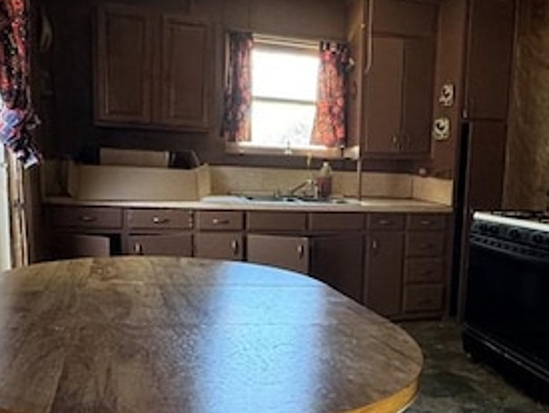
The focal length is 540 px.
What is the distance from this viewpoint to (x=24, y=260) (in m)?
2.77

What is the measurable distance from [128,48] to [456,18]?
7.79 ft

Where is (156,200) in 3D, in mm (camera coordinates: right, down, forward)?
(-766, -32, 3712)

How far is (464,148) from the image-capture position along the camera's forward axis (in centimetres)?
398

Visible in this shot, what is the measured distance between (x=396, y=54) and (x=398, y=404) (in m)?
3.72

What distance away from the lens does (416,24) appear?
13.7 feet

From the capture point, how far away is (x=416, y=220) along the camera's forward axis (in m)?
3.89

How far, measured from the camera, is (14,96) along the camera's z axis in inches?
91.9

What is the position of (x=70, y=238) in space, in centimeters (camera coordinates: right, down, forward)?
(-121, 20, 340)

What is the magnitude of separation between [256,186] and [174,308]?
2.94m

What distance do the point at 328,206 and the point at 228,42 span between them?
143cm

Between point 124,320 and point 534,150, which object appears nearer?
point 124,320

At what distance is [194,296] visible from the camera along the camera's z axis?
1.47 meters

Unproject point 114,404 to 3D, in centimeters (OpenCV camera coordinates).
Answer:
(-22, 28, 78)

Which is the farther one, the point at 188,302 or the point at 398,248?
the point at 398,248

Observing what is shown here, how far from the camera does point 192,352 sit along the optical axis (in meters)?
1.03

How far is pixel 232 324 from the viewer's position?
1215mm

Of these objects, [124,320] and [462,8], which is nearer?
[124,320]

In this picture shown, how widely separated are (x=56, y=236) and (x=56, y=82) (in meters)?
1.05

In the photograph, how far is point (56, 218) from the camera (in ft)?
11.2

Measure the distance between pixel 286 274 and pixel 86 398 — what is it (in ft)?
3.43
